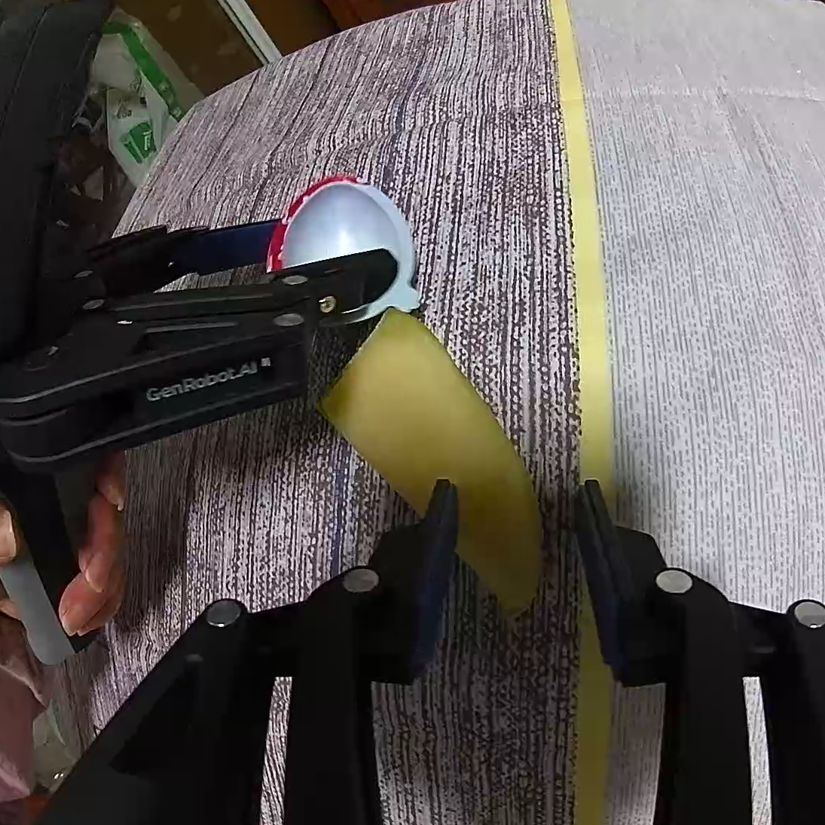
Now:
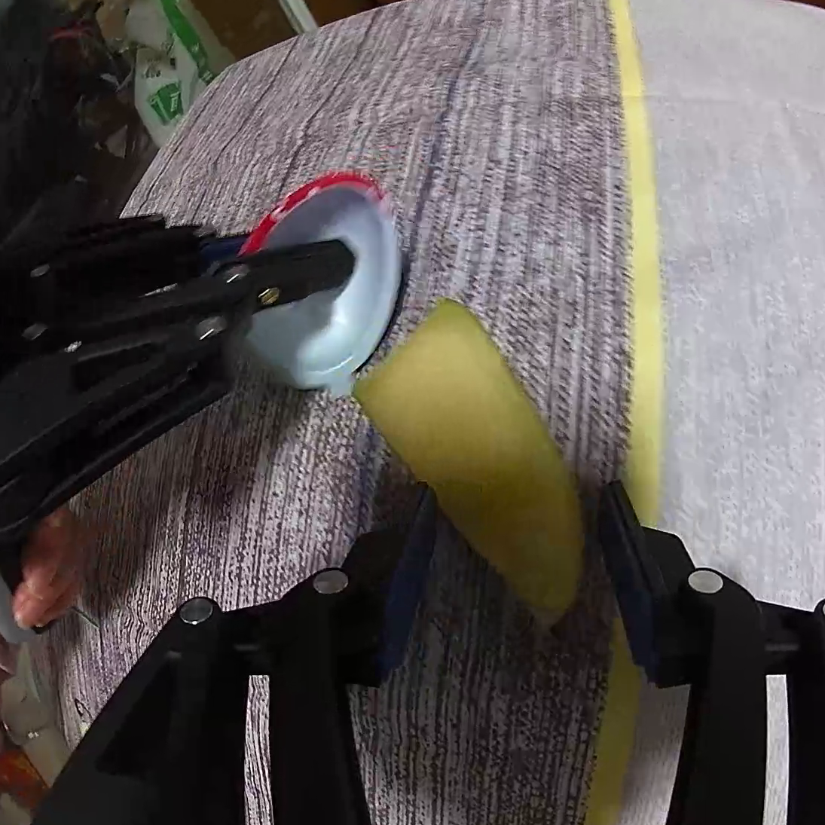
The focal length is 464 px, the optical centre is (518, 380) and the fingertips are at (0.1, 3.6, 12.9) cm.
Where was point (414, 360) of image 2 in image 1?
[374, 371]
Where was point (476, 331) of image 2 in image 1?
[429, 337]
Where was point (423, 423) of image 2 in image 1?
[386, 429]
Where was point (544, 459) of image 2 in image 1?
[502, 454]
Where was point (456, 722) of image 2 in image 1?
[441, 706]
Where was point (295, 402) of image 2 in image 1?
[274, 419]
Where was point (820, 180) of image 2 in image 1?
[760, 161]
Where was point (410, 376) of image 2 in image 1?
[370, 386]
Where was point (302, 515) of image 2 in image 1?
[288, 523]
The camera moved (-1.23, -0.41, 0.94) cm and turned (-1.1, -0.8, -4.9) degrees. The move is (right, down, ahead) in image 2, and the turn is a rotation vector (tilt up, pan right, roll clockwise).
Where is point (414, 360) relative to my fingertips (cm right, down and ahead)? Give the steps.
Match in image 1: (374, 371)
Lens distortion: too large to triangulate
Estimated depth ≈ 12.9 cm
Right of the camera = (x - centre x) × depth / focal length = (414 - 518) × 12.9 / 464 = -2.9 cm
Down from the camera = (y - centre y) × depth / focal length = (360 - 380) × 12.9 / 464 = -0.6 cm
From the fingertips = (right, down, depth) - fingertips = (-2.9, -0.6, 12.9) - (0.1, 3.6, 12.9) = (-3.0, -4.2, 0.0) cm
Would the fingertips close on that exact spot? no
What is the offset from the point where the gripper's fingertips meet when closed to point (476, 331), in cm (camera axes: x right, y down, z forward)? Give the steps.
Match in image 1: (429, 337)
Lens distortion: small
Without the rotation = (429, 337) rotated by (1.1, 0.8, 4.9) degrees = (440, 321)
Parallax in x = 440 - 476 = -36 px
Pixels from centre = 440 - 518 = -78 px
Depth = (focal length × move right - pixels from centre × move ahead) / parallax = (464 × (-1.23) - (-78) × 0.94) / (-36) = (-570.72 - (-73.32)) / (-36) = -497.4 / (-36) = 13.8 cm
Right of the camera = (x - centre x) × depth / focal length = (476 - 518) × 13.8 / 464 = -1.2 cm
Down from the camera = (y - centre y) × depth / focal length = (331 - 380) × 13.8 / 464 = -1.5 cm
From the fingertips = (right, down, depth) - fingertips = (-1.2, -1.5, 13.8) - (0.1, 3.6, 12.9) = (-1.3, -5.1, 0.9) cm
Would the fingertips close on that exact spot? no
